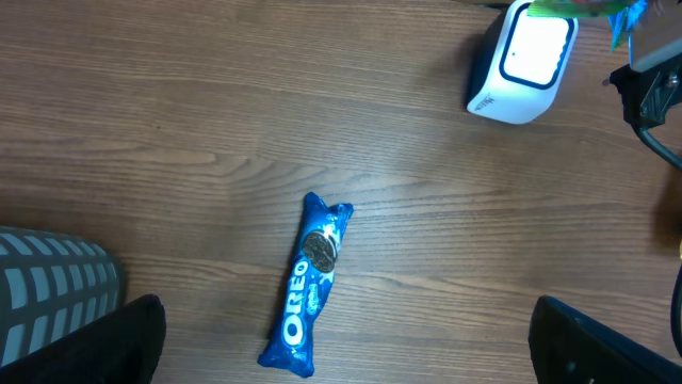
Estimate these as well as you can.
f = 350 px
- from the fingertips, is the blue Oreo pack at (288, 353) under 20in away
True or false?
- True.
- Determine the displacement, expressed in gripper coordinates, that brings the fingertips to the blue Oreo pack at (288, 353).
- 2.2in to the left, then 9.3in down, then 7.0in forward.
